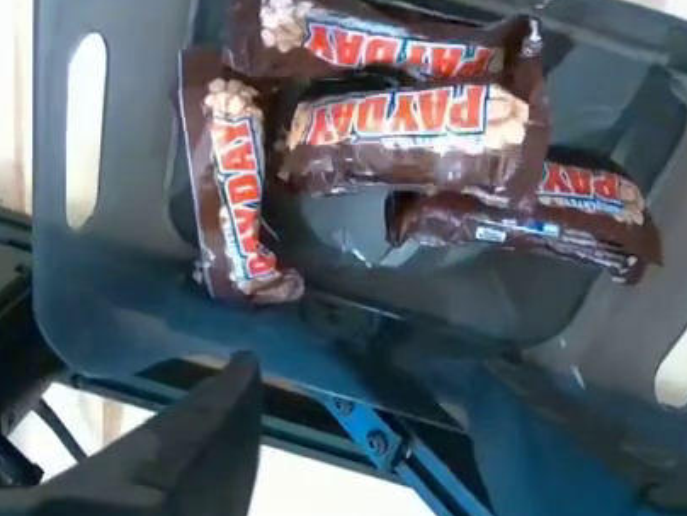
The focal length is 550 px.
1. Where does the brown candy located at (x=264, y=283) sit laterally compared with the fingertips? Report lengths in cm.
For the brown candy located at (x=264, y=283): 2.9 centimeters to the left.
2. What's the approach distance from the fingertips to the brown candy located at (x=264, y=283)? Report lengths in cm.
It's 8.8 centimeters.
